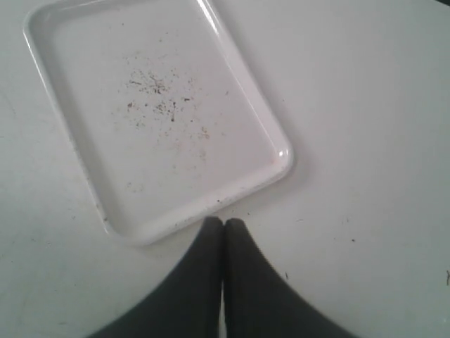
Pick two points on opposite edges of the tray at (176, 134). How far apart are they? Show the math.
True size ≈ 19.2 cm
Edge pixels: (69, 137), (240, 55)
Apparent size = √((240 − 69)² + (137 − 55)²) = 190 px
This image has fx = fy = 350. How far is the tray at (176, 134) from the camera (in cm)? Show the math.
Distance = focal length × true size ÷ apparent size = 350 × 19.2 ÷ 190 = 35.4 cm
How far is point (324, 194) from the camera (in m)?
0.354
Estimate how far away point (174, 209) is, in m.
0.319
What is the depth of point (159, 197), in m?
0.320
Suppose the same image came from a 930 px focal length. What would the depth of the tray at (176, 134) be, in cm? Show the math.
Distance = focal length × true size ÷ apparent size = 930 × 19.2 ÷ 190 = 94.0 cm
